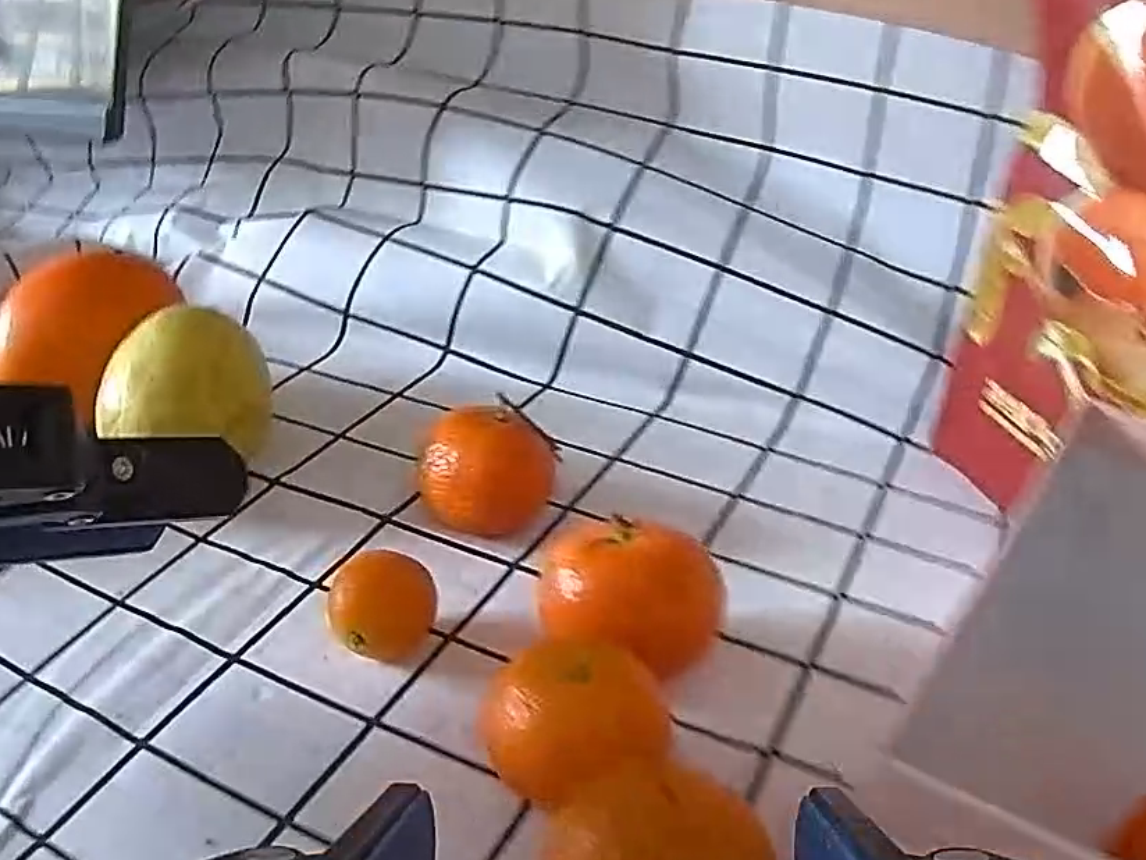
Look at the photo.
Question: If this image were displayed normally, would the small kumquat-sized orange fruit at pixel [384, 603] show up on the right or left half?
Answer: Left.

Question: With the camera held level facing south, which way from centre lies the small kumquat-sized orange fruit at pixel [384, 603], west or east?
Answer: East.

Question: To drag the checked cloth at pixel [377, 210] away from the centre of the photo, which way should it be pulled, right or left?
Answer: Left.

